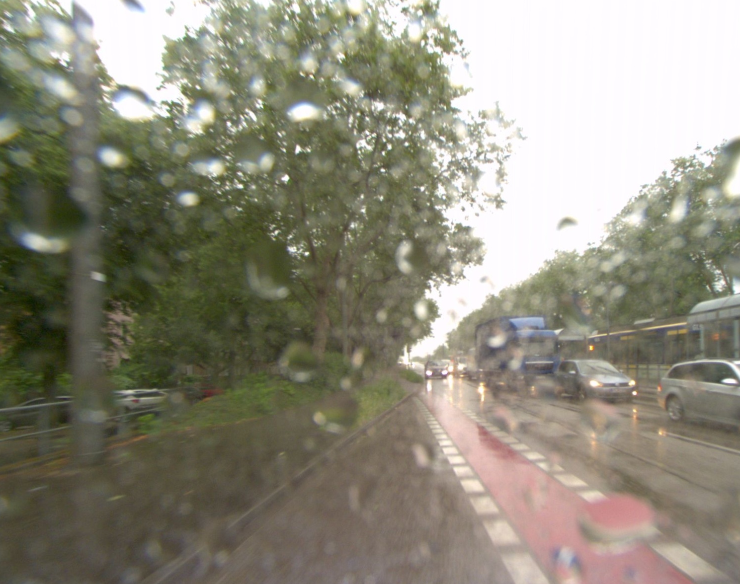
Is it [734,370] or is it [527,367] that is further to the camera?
[527,367]

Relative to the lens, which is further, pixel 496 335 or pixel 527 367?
pixel 496 335

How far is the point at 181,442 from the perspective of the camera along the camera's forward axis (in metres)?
9.58

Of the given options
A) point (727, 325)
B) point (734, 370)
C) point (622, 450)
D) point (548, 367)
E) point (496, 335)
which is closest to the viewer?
point (622, 450)

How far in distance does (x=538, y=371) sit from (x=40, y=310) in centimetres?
1985

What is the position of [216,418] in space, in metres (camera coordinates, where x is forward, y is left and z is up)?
(11.54, 3.73, -3.19)

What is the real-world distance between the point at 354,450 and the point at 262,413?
5018mm

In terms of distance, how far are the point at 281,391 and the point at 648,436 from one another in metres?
11.9

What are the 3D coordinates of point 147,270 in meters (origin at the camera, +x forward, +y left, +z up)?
(23.26, 10.15, 0.82)

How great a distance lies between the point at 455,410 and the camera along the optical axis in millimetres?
14271

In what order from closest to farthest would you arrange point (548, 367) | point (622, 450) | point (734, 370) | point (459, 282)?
point (622, 450)
point (734, 370)
point (548, 367)
point (459, 282)

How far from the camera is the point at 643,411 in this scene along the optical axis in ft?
38.3

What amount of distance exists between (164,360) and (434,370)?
2118cm

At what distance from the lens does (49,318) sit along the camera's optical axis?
1745 cm

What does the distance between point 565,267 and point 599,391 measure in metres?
64.8

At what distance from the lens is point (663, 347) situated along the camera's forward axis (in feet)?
60.4

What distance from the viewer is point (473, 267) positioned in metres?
28.4

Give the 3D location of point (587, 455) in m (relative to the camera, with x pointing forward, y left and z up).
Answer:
(6.74, -3.61, -2.66)

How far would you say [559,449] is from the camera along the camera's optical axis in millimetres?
7333

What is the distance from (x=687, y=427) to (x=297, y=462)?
8200 mm

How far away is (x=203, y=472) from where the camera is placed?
6766mm

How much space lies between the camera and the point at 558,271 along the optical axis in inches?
2918
